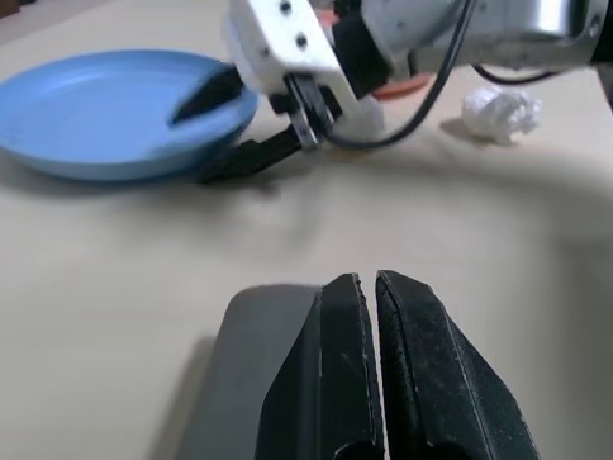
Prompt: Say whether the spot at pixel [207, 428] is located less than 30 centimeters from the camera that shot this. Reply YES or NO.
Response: YES

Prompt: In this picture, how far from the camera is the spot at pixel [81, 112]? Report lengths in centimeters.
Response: Around 38.7 centimeters.

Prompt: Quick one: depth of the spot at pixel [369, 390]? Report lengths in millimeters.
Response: 62 millimeters, roughly.

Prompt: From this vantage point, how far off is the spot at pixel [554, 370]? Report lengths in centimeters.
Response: It's about 21.4 centimeters away.

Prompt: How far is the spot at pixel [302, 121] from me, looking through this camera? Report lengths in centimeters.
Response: 25.5 centimeters.

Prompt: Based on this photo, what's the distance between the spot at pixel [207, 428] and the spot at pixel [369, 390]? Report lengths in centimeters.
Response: ~11.5 centimeters

